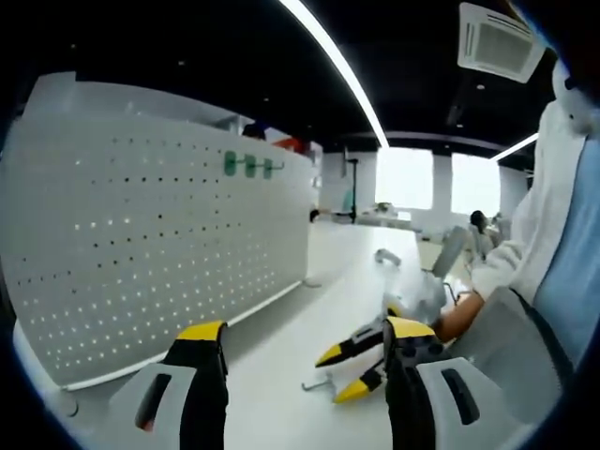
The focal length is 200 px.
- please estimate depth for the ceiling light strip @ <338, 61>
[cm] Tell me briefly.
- It's about 158.9 cm away.
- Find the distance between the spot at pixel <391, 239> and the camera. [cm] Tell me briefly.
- Somewhere near 128.2 cm.
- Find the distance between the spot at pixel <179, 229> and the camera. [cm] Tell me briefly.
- The spot at pixel <179, 229> sits about 25.5 cm away.
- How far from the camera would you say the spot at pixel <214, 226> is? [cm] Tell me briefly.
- Depth: 31.1 cm.
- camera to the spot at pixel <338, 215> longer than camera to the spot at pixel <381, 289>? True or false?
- true
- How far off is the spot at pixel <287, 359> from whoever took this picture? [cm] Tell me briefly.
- Its depth is about 27.8 cm.
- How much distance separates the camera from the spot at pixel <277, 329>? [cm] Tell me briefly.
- Maybe 36.0 cm.
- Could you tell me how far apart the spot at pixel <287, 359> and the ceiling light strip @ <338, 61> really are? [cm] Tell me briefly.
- Somewhere around 247.8 cm.
